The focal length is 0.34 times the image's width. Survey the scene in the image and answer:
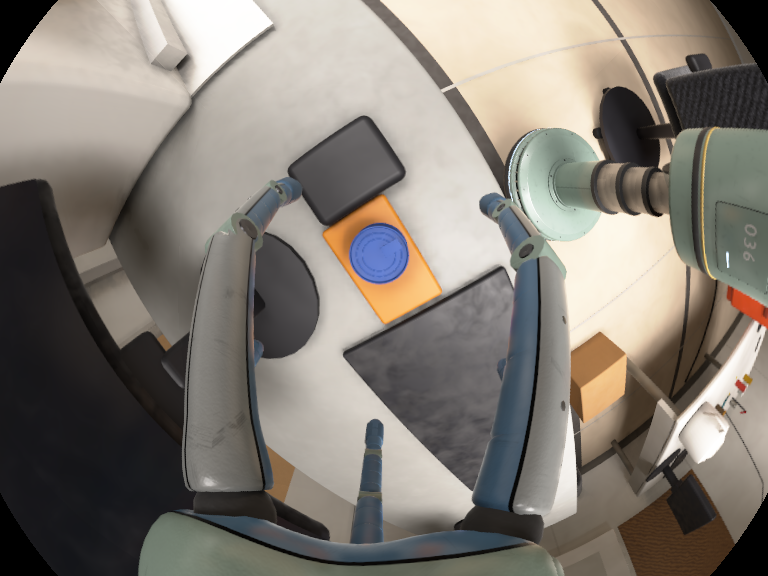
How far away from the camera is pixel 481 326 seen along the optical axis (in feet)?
1.217

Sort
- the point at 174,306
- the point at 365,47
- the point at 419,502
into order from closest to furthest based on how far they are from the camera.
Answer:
the point at 365,47, the point at 174,306, the point at 419,502

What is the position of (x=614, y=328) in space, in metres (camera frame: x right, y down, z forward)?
(1.486, 0.261, 1.217)

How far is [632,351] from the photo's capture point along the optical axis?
128.0cm

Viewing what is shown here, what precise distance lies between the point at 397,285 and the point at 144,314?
119.5cm

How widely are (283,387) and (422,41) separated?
135.2cm

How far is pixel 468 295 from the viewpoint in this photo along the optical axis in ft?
1.163

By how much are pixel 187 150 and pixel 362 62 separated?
305 millimetres

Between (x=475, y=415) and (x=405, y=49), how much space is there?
0.614m

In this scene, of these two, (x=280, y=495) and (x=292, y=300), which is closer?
(x=292, y=300)

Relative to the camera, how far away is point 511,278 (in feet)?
1.176

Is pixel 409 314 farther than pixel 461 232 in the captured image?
Yes

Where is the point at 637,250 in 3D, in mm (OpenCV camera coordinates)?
(1515, -224, 1034)

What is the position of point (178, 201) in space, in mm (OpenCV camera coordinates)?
(-348, -147, 332)

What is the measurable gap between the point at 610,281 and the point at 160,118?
187.5 centimetres

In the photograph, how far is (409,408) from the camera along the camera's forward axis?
43.4 cm

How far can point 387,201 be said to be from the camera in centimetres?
32.0

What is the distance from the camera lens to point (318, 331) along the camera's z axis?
40.2cm

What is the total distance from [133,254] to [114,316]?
688 mm

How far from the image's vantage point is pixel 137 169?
281 mm

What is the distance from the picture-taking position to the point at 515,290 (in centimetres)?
6.5

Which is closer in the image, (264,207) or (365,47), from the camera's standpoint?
(264,207)

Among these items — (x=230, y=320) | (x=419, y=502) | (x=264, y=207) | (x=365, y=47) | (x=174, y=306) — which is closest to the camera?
(x=230, y=320)
